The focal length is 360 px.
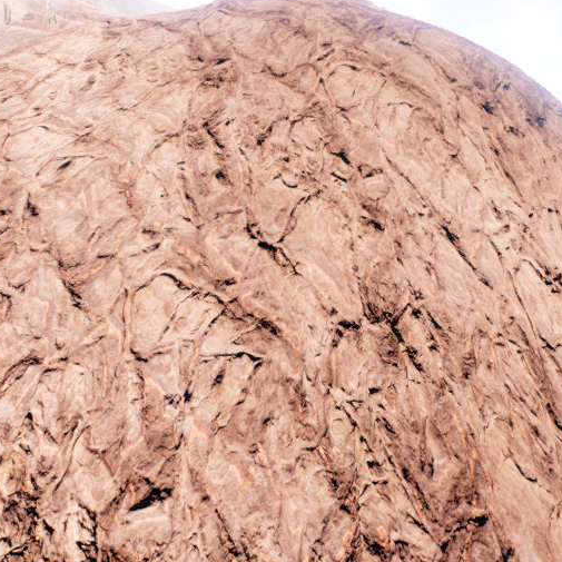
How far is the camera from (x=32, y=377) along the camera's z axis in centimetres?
302

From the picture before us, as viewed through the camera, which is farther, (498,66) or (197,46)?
(197,46)

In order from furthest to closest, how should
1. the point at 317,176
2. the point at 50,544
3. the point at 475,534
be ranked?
1. the point at 317,176
2. the point at 475,534
3. the point at 50,544

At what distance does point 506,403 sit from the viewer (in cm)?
348

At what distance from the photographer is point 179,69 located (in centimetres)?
589

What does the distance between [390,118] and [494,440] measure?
419 cm

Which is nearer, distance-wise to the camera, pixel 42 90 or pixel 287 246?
pixel 287 246

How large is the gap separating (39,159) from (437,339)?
5.26 metres

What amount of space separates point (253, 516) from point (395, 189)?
3791mm

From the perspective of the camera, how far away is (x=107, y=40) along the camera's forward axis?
6914 millimetres

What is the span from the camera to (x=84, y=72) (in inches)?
239

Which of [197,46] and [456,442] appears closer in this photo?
[456,442]

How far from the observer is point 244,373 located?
323cm

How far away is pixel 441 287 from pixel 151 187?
3.59m

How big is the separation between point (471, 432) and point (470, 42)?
21.0ft

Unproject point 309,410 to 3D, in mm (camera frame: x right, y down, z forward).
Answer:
(254, 1113, 3130)

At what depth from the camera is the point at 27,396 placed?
9.59ft

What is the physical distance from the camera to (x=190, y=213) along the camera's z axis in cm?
411

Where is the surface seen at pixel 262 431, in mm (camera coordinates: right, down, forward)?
(-153, 1231, 2986)

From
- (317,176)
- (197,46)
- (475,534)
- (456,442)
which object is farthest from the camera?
(197,46)

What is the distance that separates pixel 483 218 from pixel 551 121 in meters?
2.55

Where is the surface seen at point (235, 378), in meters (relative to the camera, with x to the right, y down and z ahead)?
(-0.40, 0.86, 3.20)

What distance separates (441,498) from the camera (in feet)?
9.63
